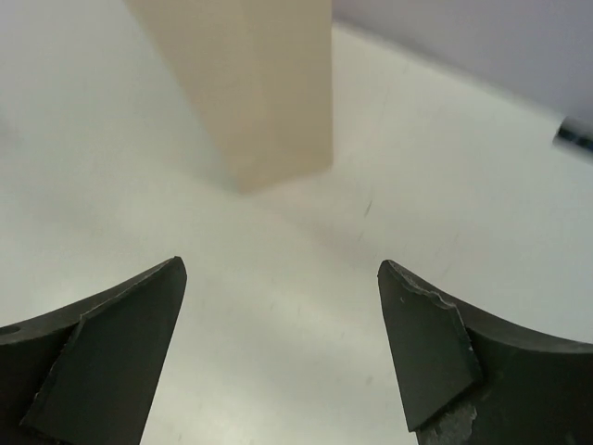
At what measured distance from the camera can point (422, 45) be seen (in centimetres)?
49.0

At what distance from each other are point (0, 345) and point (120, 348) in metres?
0.04

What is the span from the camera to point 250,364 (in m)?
0.40

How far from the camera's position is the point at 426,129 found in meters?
0.49

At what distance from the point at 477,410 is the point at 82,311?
92 mm

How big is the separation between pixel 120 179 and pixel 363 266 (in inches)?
13.09

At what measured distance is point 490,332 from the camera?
0.07 m

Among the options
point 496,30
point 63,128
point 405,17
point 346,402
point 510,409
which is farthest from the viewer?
point 63,128

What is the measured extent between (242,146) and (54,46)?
444mm

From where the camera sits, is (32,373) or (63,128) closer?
(32,373)

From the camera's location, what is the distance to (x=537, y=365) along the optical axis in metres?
0.05

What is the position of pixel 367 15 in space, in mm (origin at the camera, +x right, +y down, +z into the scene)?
(99, -300, 507)

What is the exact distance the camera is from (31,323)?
7.8 cm

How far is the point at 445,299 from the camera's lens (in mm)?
100

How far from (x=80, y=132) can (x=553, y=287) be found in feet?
2.10

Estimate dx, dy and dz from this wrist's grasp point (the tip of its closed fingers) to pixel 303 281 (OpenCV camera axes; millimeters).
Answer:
(14, 46, 275)

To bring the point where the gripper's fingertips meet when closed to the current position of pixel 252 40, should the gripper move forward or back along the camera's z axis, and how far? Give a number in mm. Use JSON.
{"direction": "forward", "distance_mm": 82}

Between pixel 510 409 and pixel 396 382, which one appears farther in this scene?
pixel 396 382

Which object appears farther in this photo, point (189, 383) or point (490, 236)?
point (490, 236)

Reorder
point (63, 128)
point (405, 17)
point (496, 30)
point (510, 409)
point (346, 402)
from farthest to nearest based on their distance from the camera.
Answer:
point (63, 128), point (405, 17), point (496, 30), point (346, 402), point (510, 409)

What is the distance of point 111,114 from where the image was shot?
510mm

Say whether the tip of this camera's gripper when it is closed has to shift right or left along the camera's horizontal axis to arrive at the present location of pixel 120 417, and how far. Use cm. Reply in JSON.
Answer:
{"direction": "left", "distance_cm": 4.0}

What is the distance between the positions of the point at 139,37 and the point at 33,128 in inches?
8.16

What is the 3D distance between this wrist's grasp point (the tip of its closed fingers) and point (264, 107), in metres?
0.18

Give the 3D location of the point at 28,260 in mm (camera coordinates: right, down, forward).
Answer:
(-330, 39, 441)

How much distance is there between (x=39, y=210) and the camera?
1.519 feet

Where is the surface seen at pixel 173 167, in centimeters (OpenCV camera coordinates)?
(-16.3, -8.0, 47.9)
